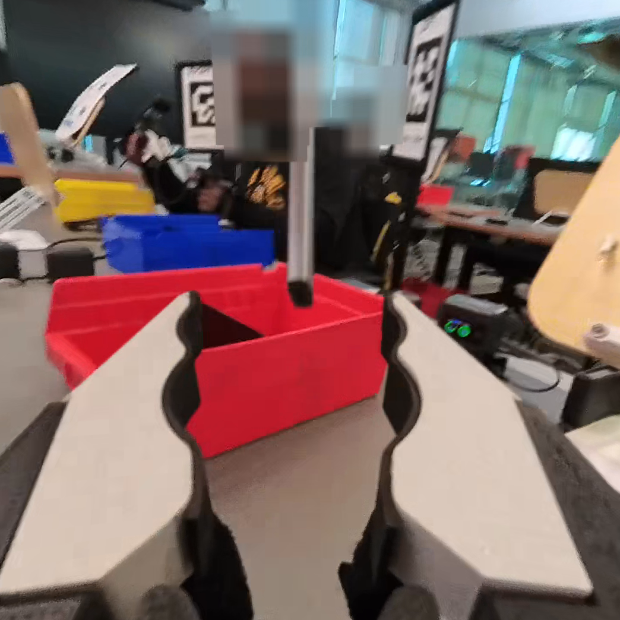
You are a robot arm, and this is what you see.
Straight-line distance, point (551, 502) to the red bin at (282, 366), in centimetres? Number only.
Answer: 32.4
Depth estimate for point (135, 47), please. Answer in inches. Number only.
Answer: 139.0
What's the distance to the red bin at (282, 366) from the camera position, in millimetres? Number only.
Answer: 389
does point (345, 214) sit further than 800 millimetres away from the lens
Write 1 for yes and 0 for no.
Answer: 1
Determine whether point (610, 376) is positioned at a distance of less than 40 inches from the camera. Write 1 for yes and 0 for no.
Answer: 1
